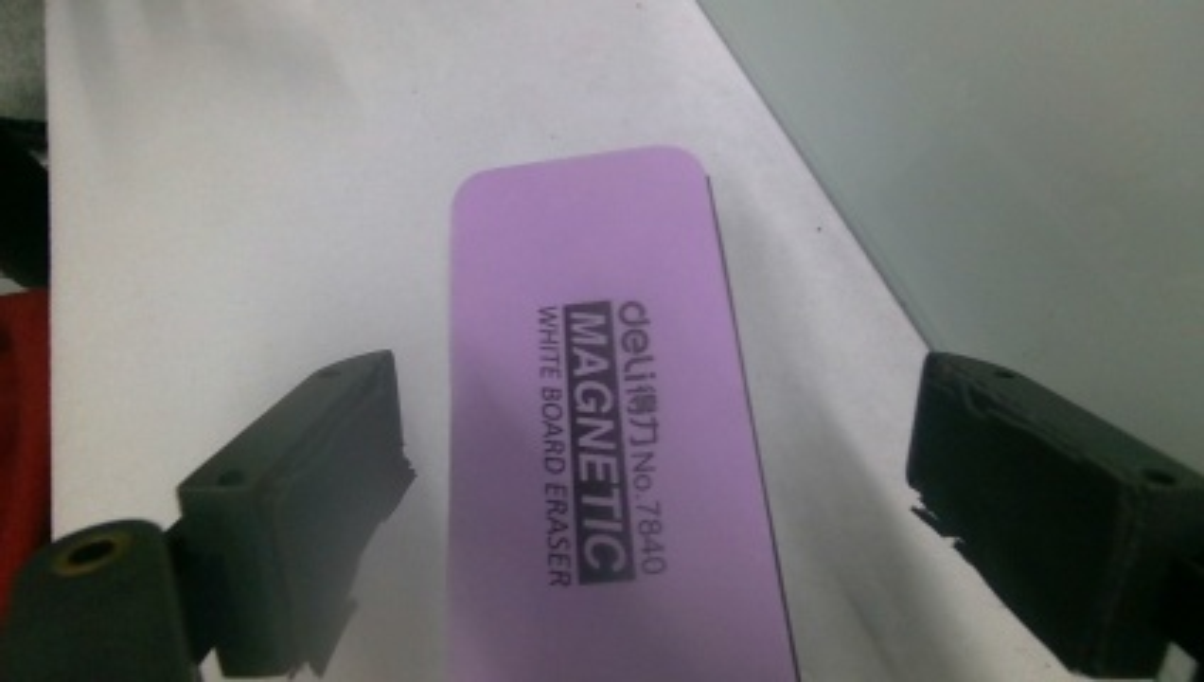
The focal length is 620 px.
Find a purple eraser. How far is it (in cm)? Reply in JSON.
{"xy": [617, 586], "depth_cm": 9.1}
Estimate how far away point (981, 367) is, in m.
0.08
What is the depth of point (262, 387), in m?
0.14
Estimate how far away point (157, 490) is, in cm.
13.5
